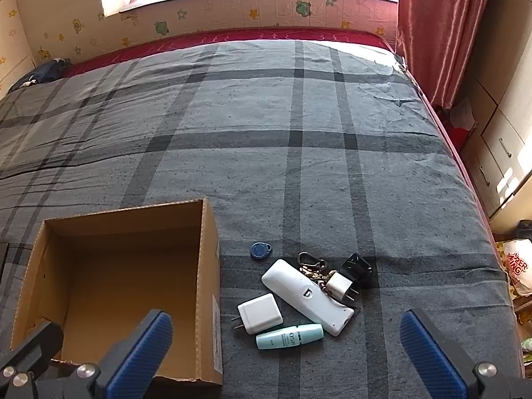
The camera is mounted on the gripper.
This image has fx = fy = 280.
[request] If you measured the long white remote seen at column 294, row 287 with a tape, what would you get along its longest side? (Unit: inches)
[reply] 5.3 in.
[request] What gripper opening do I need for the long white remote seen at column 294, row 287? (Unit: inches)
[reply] 1.7 in.
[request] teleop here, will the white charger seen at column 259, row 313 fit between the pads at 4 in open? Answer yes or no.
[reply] Yes.
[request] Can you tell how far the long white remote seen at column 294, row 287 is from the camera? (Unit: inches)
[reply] 14.9 in.
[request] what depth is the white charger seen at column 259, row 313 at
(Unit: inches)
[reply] 13.9 in.
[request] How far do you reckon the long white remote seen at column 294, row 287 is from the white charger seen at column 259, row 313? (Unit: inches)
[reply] 2.4 in.
